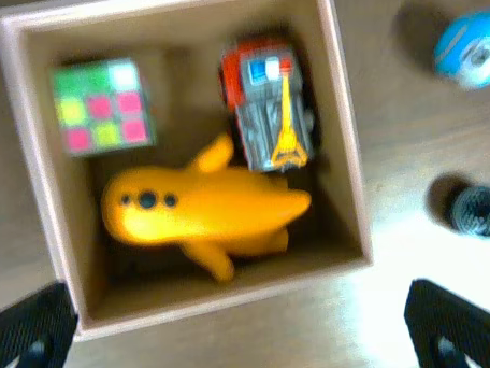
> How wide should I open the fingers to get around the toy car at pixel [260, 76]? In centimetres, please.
5 centimetres.
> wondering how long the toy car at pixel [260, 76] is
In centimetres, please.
10 centimetres.
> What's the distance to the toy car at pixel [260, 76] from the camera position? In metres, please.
0.24 metres.
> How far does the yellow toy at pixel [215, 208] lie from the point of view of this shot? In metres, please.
0.24 metres.
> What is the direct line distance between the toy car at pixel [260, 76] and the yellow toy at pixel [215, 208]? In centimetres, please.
10 centimetres.
